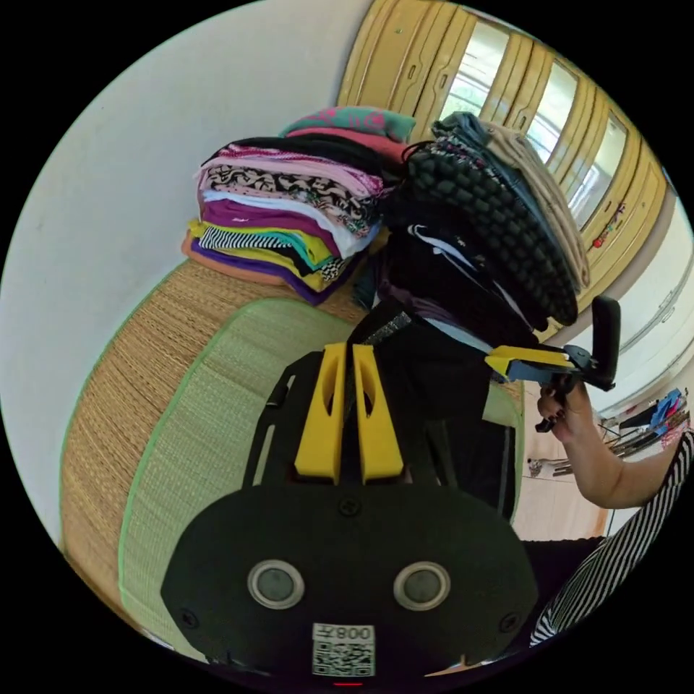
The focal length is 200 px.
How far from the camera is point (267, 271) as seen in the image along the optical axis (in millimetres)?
416

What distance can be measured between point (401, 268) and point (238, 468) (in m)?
0.472

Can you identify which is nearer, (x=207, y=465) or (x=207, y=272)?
(x=207, y=465)

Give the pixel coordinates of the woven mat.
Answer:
(123, 375)

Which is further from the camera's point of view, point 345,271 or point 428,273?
point 345,271

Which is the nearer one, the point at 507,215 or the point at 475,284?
the point at 507,215

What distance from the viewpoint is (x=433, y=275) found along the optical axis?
14.47 inches

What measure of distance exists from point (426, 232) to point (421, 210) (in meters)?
0.040

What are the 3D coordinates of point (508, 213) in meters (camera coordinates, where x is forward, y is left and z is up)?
(0.210, -0.241, 0.213)

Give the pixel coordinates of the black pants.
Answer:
(434,369)

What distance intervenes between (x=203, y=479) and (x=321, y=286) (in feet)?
1.495

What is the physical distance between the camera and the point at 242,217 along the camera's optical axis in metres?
0.322

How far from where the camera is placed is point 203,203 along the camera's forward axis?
1.072ft

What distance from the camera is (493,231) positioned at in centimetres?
25.2

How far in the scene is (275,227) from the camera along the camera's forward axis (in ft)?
1.058

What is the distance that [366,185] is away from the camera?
0.900 feet

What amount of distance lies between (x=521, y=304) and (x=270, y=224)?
547 mm

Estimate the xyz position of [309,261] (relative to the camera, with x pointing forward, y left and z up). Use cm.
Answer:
(37.9, 8.4, 18.2)

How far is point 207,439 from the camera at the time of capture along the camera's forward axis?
283 millimetres
